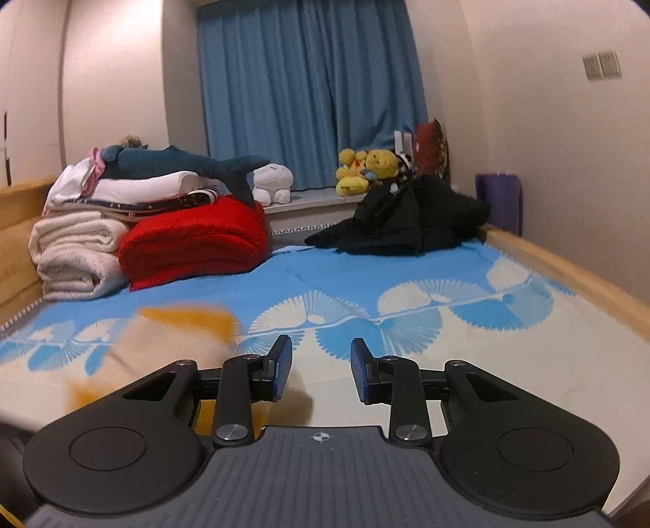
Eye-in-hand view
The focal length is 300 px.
- Give the 3D distance separating the spot at (x=271, y=57) and the spot at (x=361, y=134). Use cm. Leave out the unit.
= 90.4
- How far is the spot at (x=118, y=101) away from the spot at (x=377, y=352)? Use cm. Leave out the unit.
= 185.5
- Which is further into the scene, the spot at (x=361, y=134) or the spot at (x=377, y=352)?
= spot at (x=361, y=134)
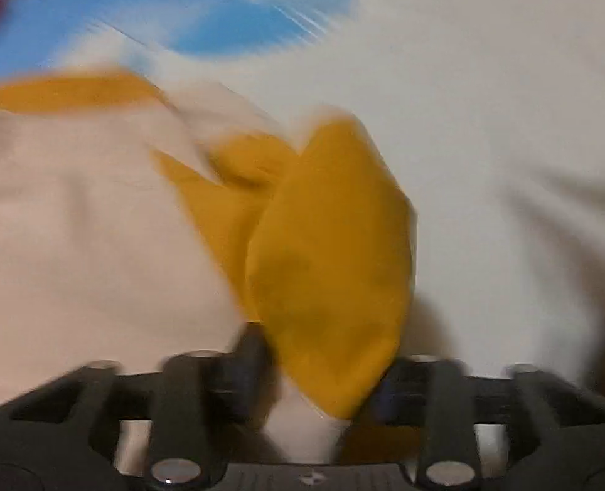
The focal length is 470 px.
- Give the 3D distance separating the spot at (x=157, y=77) and the spot at (x=302, y=84). Use cm. Leave out the unit.
= 17.2
- How far is the spot at (x=91, y=372) away from the spot at (x=156, y=64)? Use cm. Leave out the unit.
= 47.9
- Which is further into the scene, the spot at (x=91, y=372) or the spot at (x=317, y=42)?
= spot at (x=317, y=42)
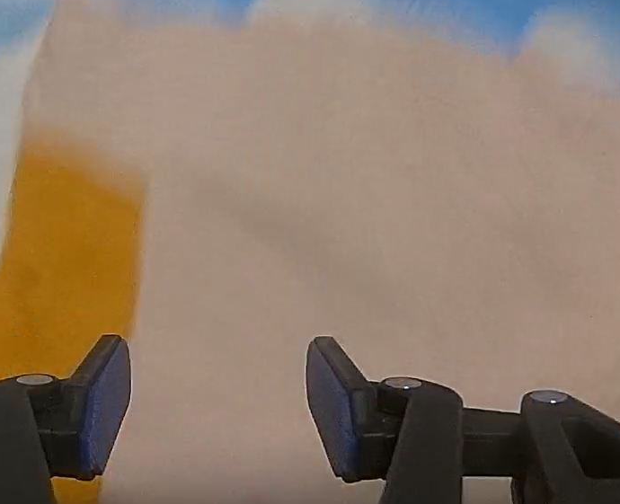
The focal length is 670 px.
- Give the 3D distance separating the spot at (x=428, y=284) and the spot at (x=266, y=273). Use cm. Leave out the unit.
= 9.2
- How far is the spot at (x=118, y=269) away from the spot at (x=209, y=227)? Use cm. Leave out the unit.
= 5.8
- Which is further into the scene, the spot at (x=420, y=35) or the spot at (x=428, y=284)?
= spot at (x=420, y=35)
